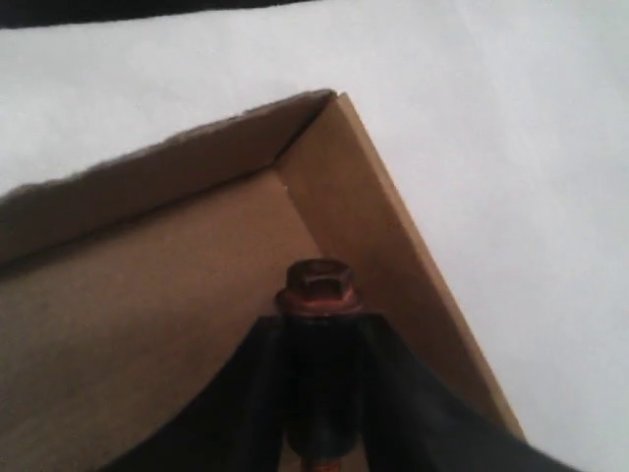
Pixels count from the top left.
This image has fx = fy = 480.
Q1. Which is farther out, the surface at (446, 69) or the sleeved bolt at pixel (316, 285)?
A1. Probably the surface at (446, 69).

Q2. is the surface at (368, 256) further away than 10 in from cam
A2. no

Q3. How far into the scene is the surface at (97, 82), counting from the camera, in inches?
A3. Maybe 6.3 in.

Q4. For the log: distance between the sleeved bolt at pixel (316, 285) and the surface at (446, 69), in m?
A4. I'd say 0.162 m.

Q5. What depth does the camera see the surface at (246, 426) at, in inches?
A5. Depth: 2.8 in.

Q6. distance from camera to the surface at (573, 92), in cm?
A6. The depth is 26.2 cm.

